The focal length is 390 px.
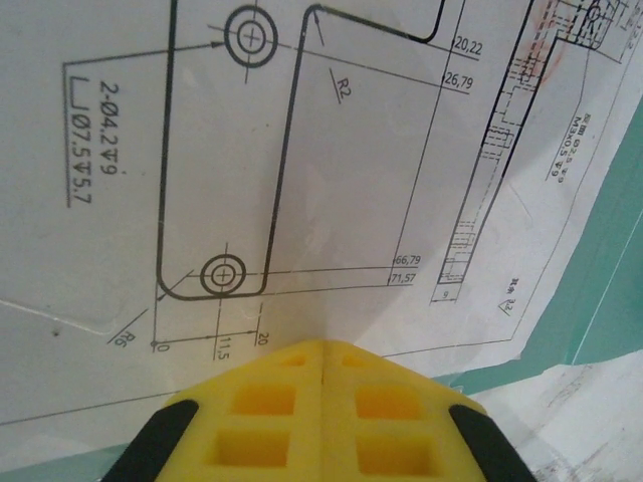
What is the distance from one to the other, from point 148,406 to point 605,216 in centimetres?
14.3

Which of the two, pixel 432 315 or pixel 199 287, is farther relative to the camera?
pixel 432 315

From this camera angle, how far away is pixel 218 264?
7.1 centimetres

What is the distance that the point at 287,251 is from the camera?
76 millimetres

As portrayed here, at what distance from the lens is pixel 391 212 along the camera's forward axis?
84 millimetres

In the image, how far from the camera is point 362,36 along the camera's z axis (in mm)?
66

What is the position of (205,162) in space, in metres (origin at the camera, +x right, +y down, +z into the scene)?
(-0.018, -0.012, 0.063)

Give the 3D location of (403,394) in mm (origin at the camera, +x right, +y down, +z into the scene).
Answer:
(15, 28, 70)

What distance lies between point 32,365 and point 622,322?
211mm

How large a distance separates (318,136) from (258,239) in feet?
0.071

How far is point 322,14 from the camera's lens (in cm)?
6.2

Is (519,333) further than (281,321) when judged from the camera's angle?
Yes

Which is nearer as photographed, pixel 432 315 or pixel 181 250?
pixel 181 250

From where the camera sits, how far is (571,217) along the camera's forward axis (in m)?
0.118

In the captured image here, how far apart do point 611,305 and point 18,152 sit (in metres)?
0.195

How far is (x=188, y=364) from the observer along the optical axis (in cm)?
7.7

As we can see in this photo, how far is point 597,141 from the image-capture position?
10.9 centimetres
